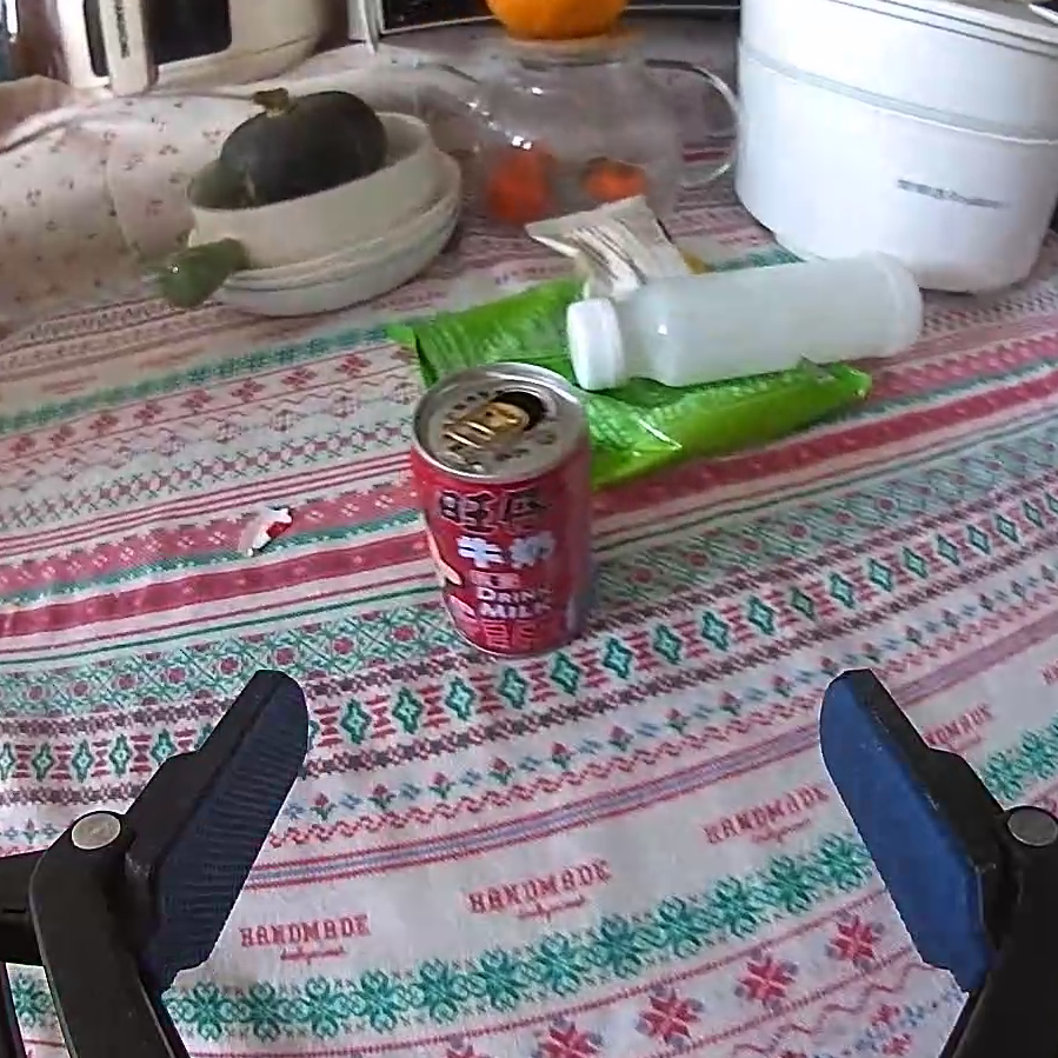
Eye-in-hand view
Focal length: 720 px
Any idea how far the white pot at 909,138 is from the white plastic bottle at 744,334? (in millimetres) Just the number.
148

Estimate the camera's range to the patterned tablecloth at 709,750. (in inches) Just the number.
8.1

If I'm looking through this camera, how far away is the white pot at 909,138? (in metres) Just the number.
0.303

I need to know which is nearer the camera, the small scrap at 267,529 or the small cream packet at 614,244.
small scrap

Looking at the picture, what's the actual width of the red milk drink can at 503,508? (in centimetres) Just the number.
4.5

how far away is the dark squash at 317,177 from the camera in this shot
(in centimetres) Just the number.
34.4

